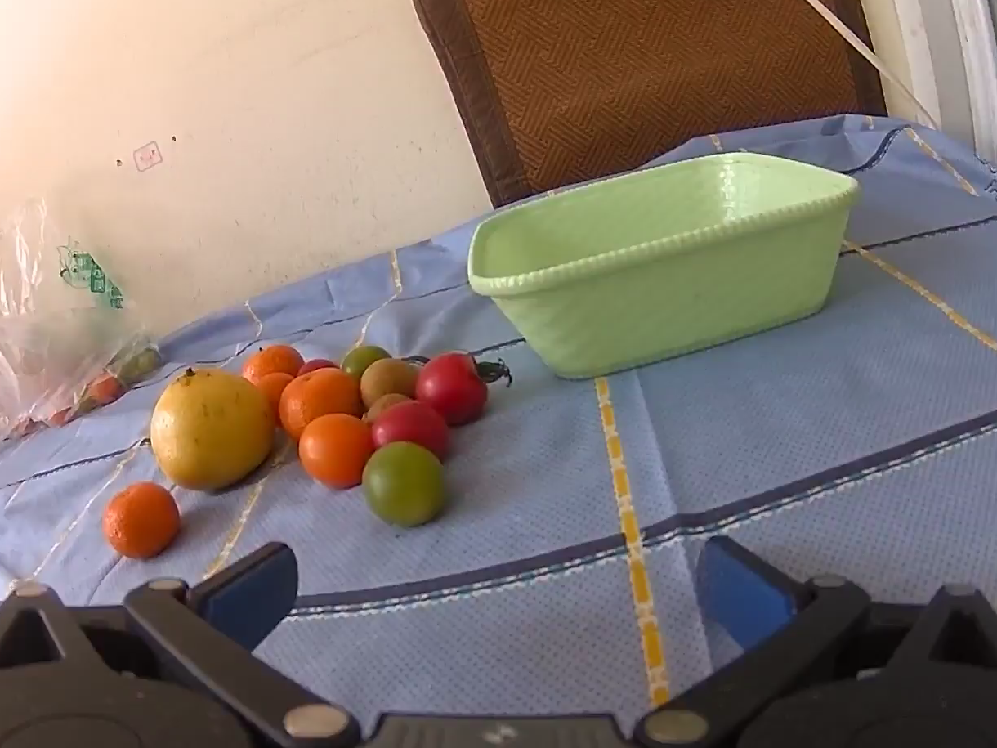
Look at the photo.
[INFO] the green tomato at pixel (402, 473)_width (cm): 3
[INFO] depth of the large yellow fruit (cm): 26
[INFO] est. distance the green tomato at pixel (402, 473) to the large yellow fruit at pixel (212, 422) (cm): 11
